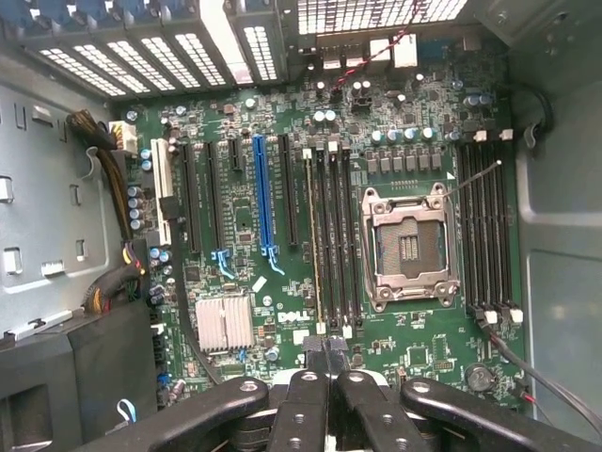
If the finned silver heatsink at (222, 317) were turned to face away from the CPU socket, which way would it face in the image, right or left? Left
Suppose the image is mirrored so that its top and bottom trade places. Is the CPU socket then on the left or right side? Right
